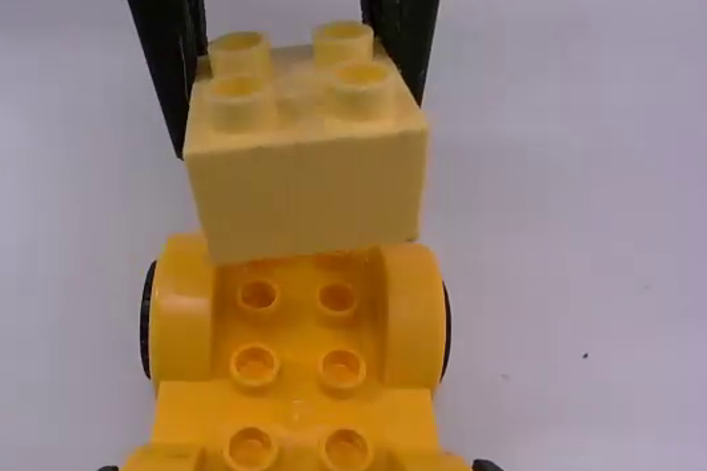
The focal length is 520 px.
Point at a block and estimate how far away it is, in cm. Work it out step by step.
Position in the image: (306, 144)
Edges: (183, 154), (427, 126)
Apparent span = √((427 - 183)² + (154 - 126)²) = 246 px
Real span ≈ 3.3 cm
Depth = focal length × real span / apparent span = 520 × 3.3 / 246 = 7.0 cm
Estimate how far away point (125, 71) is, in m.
0.202
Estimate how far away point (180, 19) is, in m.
0.079
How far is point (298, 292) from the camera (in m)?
0.107
